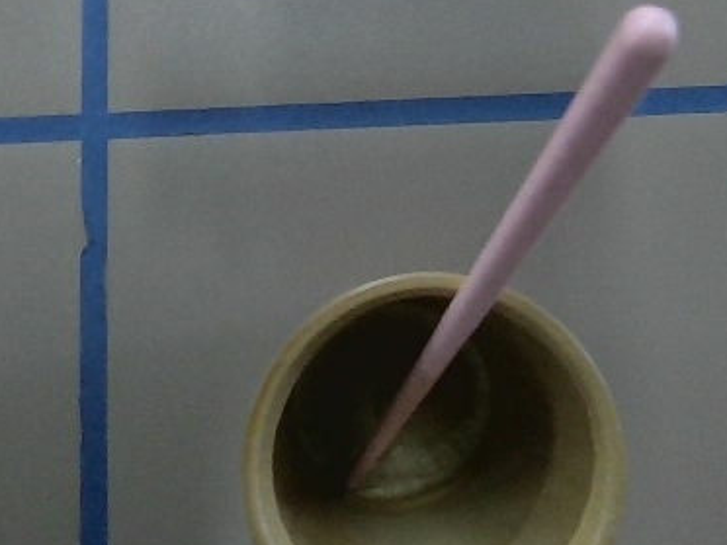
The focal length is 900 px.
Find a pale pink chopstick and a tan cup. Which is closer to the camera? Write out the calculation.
Pale pink chopstick: pixel (640, 45), depth ≈ 12.7 cm
Tan cup: pixel (487, 514), depth ≈ 25.7 cm
Compare the depths: 12.7 < 25.7
Answer: pale pink chopstick
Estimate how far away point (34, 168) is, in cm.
33.7
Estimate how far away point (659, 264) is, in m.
0.327
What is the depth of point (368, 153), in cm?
33.5
